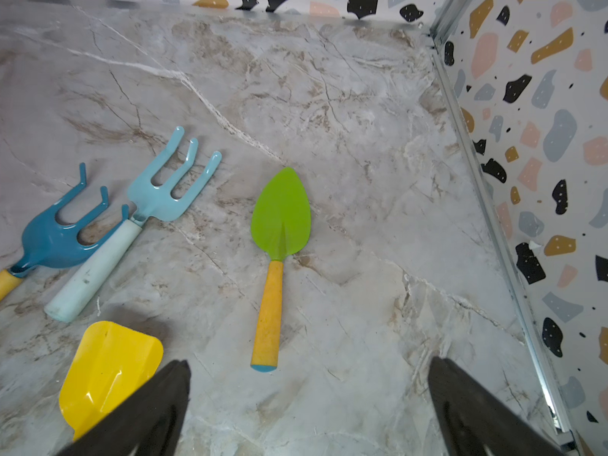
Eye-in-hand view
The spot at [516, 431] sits 60 millimeters from the camera.
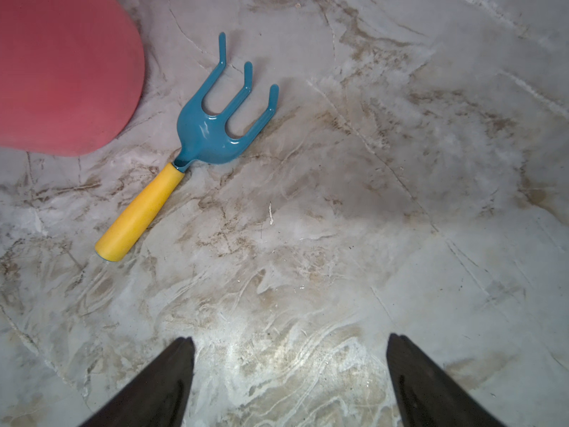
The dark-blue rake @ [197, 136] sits 223 millimeters from the camera.
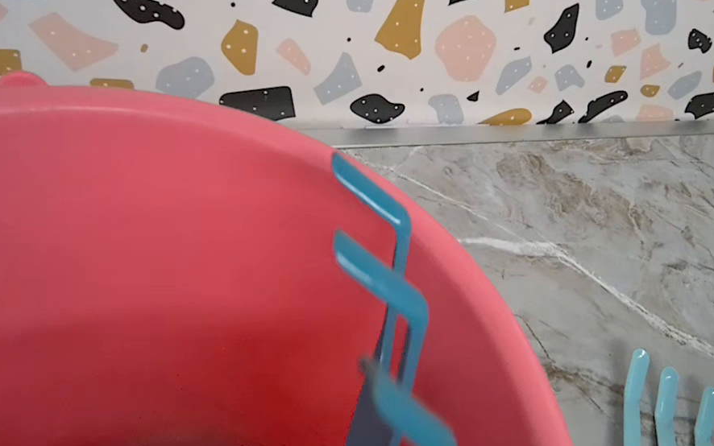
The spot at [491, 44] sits 439 millimeters from the camera.
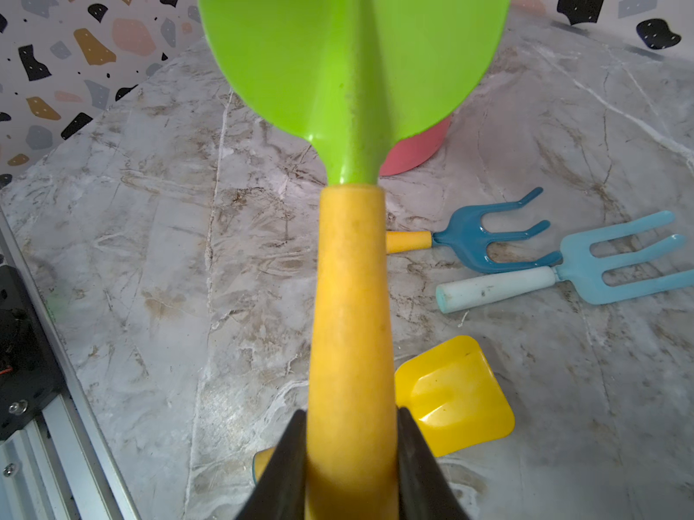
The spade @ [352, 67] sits 80 millimeters from the camera.
